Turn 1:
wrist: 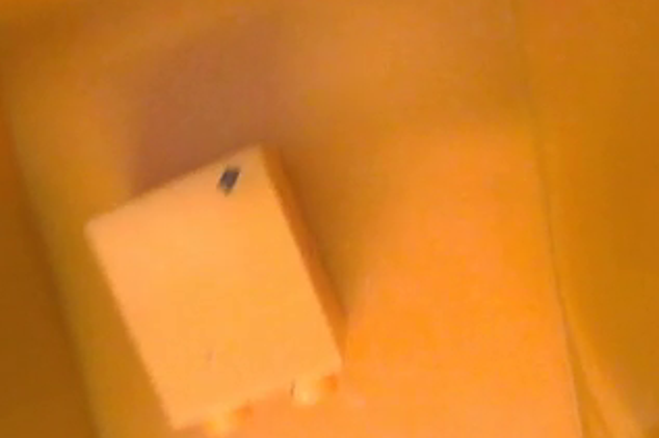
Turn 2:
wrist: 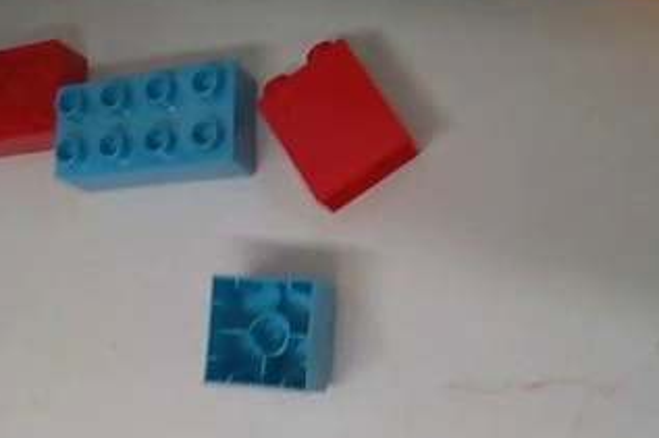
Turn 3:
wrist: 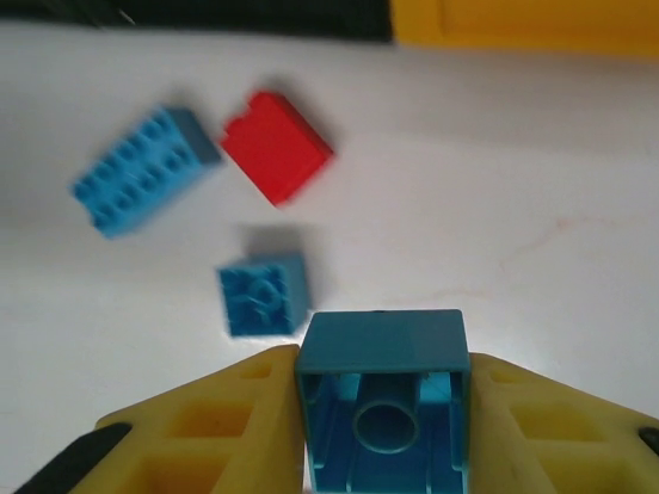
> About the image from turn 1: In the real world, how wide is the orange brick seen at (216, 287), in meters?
0.03 m
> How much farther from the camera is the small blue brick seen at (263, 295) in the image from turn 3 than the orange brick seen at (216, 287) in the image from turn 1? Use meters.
0.07 m
